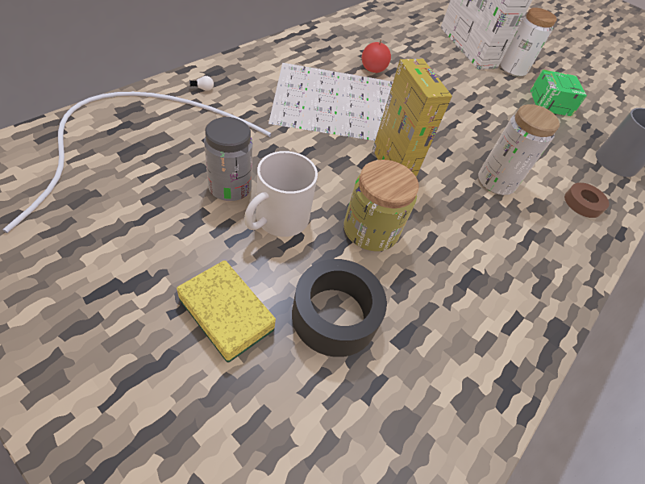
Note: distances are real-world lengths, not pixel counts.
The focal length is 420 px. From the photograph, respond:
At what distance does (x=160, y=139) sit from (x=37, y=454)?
1.550 ft

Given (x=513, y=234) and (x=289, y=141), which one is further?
(x=289, y=141)

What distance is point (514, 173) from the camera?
0.69 metres

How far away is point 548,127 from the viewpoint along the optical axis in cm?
62.4

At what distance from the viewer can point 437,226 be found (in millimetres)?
665

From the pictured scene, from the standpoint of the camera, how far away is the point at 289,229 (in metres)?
0.60

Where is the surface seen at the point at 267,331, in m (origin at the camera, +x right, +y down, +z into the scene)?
(-0.066, 0.108, 0.502)

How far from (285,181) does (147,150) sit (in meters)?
0.24

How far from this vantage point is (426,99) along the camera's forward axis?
22.56 inches

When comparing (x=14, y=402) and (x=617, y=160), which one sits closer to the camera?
(x=14, y=402)

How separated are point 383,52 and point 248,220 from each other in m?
0.54

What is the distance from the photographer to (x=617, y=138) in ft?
2.61

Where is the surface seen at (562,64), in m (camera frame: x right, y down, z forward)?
(0.614, -0.455, 1.075)

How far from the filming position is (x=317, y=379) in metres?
0.49

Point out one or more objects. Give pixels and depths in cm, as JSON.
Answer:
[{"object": "bulb", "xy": [202, 83], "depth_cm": 77.0}, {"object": "jar", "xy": [528, 41], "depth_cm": 93.1}, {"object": "mug", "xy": [280, 204], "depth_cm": 55.3}]

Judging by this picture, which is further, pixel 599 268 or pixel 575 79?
pixel 575 79

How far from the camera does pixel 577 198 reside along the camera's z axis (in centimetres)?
72.7

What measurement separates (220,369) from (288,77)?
24.16 inches
